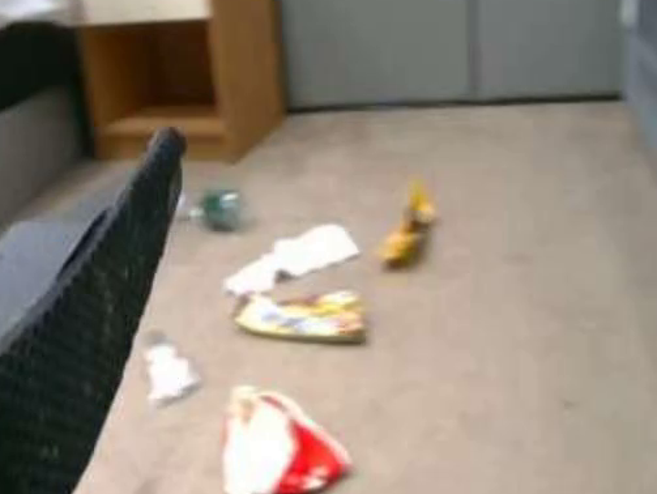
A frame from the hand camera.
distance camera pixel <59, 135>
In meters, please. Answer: 1.602m
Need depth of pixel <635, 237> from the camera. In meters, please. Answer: 1.026m
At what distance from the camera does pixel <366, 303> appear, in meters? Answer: 0.987m
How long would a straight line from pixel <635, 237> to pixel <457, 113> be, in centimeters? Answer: 73.8cm
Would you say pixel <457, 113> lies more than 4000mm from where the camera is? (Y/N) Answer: N
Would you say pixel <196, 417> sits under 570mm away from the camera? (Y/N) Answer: N
